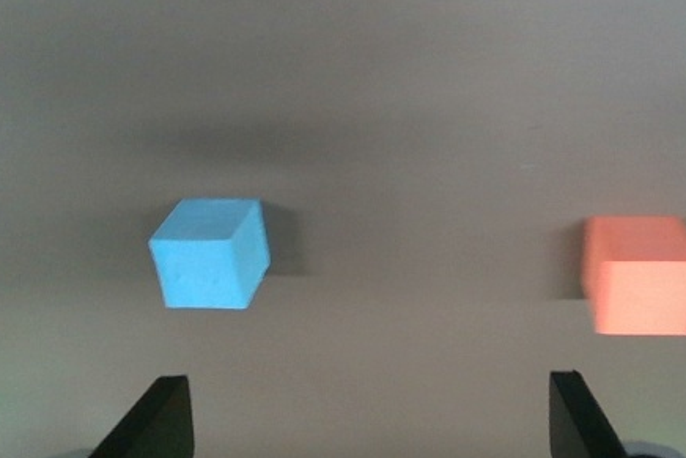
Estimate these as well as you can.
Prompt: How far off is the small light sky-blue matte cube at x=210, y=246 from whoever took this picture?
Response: Roughly 42.2 cm.

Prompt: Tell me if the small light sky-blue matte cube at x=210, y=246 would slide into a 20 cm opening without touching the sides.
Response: Yes.

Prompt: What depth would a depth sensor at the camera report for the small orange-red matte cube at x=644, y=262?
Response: Roughly 40.0 cm.

